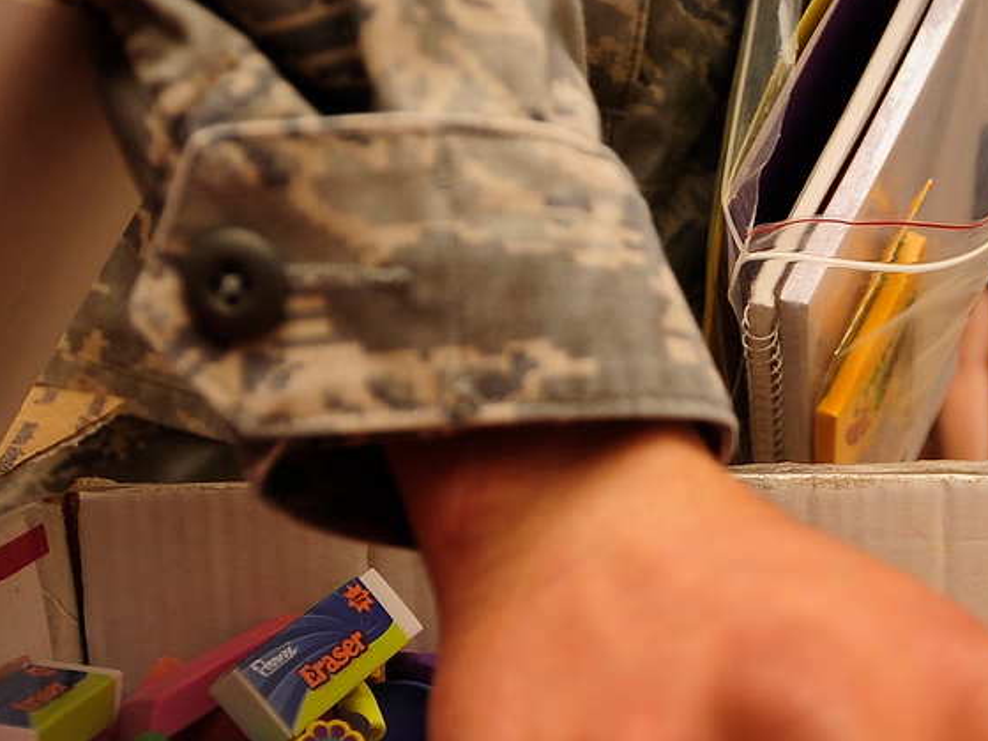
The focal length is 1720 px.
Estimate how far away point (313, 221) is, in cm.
25.3
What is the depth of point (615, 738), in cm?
21.9
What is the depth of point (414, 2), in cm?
25.9
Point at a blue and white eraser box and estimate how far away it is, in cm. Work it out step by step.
Pixel: (315, 660)
Edges: (234, 720), (398, 598)
Apparent size = √((398 - 234)² + (720 - 598)²) = 204 px
Actual size ≈ 4.5 cm
Depth = focal length · actual size / apparent size = 1720 · 4.5 / 204 = 37.9 cm
